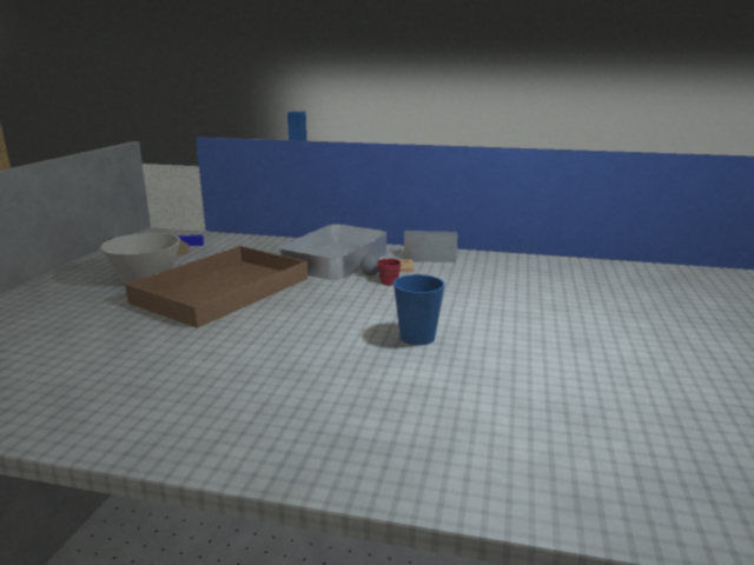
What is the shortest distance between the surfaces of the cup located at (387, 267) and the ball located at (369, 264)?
Roughly 1.6 cm.
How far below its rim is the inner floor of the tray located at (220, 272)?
Roughly 3.6 cm.
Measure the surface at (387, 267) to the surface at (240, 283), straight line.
Roughly 30.8 cm.
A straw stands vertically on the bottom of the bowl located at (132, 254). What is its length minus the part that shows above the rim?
Roughly 7.9 cm.
